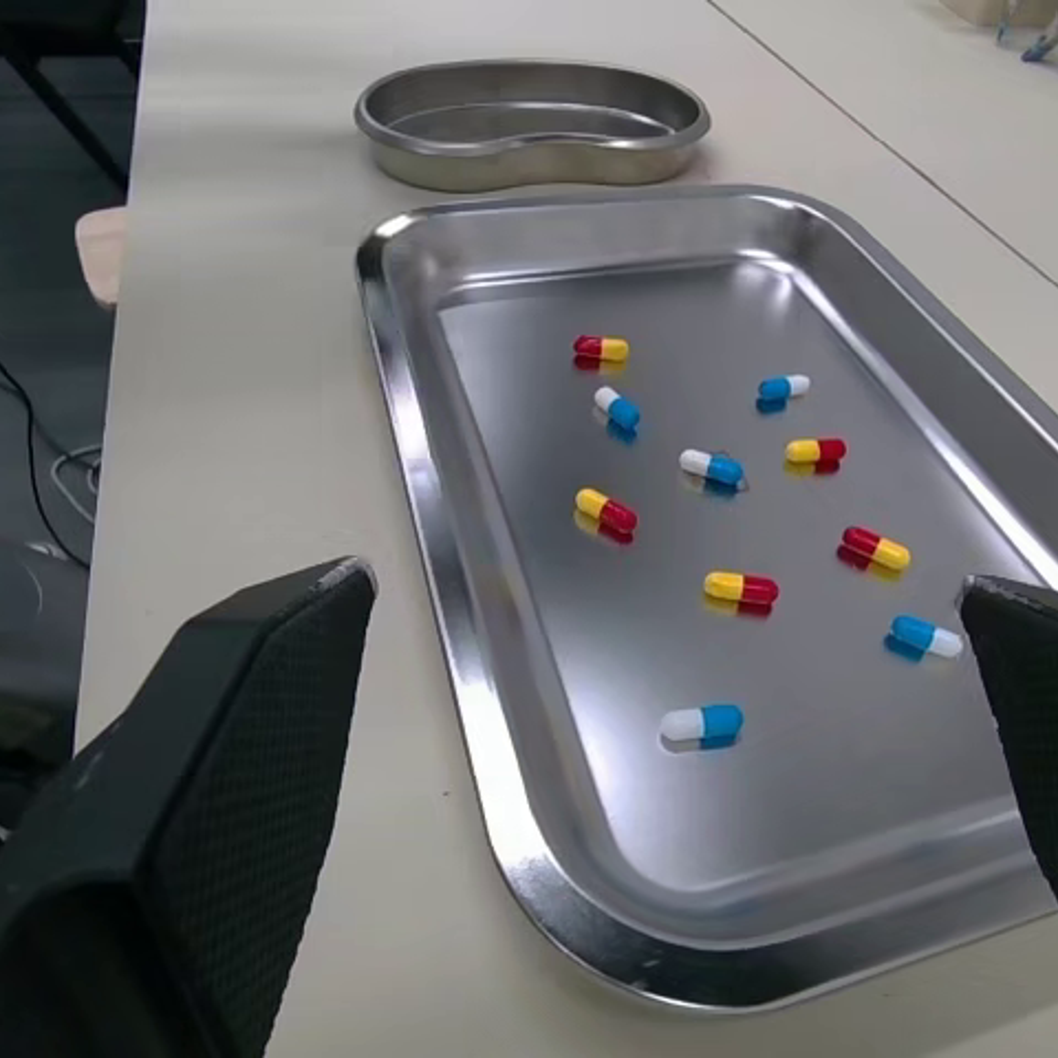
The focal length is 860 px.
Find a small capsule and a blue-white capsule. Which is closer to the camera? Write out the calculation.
Small capsule: pixel (920, 633), depth ≈ 23.2 cm
Blue-white capsule: pixel (719, 468), depth ≈ 27.3 cm
Depths: 23.2 < 27.3
Answer: small capsule
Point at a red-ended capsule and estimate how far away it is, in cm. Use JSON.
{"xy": [865, 541], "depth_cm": 25.5}
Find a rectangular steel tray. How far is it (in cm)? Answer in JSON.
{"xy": [807, 858], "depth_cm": 19.3}
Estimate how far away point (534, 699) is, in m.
0.21
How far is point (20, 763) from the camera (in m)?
0.38
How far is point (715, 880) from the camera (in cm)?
18.8
